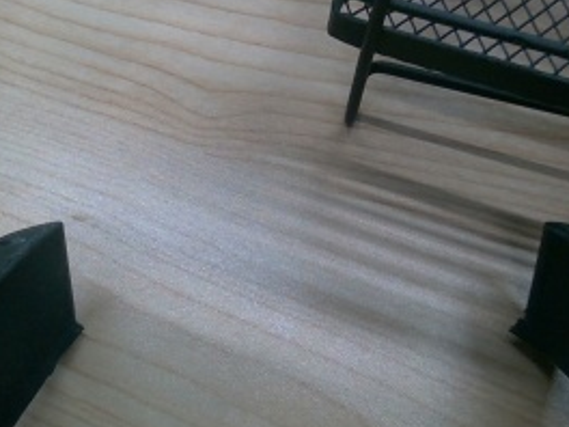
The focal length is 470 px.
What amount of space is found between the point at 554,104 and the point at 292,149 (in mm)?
55

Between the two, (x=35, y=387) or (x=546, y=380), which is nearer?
(x=35, y=387)

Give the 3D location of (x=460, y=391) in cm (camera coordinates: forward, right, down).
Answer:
(9.2, 3.4, 3.4)

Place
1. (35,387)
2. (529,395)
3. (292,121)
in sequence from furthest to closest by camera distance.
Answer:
1. (292,121)
2. (529,395)
3. (35,387)

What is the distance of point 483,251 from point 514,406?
32 mm

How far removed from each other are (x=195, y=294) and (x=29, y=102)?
0.07 meters

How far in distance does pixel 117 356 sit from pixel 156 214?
1.26 inches

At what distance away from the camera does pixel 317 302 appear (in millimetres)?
98

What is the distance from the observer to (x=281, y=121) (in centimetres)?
11.9

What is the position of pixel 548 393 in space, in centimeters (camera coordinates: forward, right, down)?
(9.3, 5.1, 3.5)

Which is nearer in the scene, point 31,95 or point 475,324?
point 475,324

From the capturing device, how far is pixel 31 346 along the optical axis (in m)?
0.07

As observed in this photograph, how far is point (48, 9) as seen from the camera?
0.13 metres

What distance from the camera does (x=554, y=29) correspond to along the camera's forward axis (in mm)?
135

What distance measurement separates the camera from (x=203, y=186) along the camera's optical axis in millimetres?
109

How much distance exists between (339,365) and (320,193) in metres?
0.04

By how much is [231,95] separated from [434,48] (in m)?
0.05

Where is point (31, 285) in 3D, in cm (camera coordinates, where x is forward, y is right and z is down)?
(6.8, -3.8, 1.1)

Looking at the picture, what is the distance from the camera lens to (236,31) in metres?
0.13

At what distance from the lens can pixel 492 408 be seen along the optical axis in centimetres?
9.1

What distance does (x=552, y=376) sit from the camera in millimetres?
94

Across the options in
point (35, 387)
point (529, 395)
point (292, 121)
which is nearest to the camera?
point (35, 387)

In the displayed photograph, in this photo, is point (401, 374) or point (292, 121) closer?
point (401, 374)
